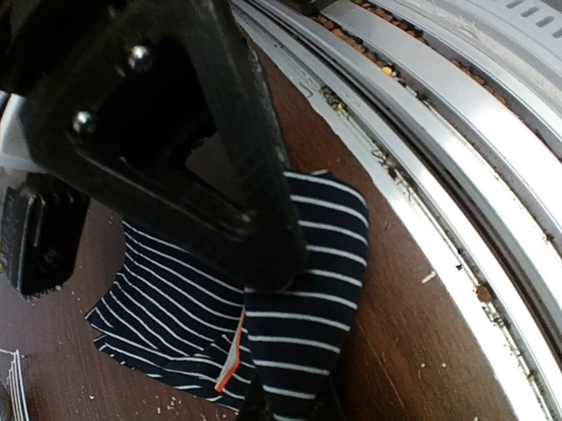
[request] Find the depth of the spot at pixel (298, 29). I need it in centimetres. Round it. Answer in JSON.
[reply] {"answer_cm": 18}
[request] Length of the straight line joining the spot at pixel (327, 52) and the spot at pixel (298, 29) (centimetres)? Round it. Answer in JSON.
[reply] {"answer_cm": 4}
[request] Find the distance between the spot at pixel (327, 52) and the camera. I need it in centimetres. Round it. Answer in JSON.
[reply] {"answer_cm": 16}
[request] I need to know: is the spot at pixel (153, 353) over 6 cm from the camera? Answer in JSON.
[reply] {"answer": true}
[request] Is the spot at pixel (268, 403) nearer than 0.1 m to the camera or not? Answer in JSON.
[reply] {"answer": true}
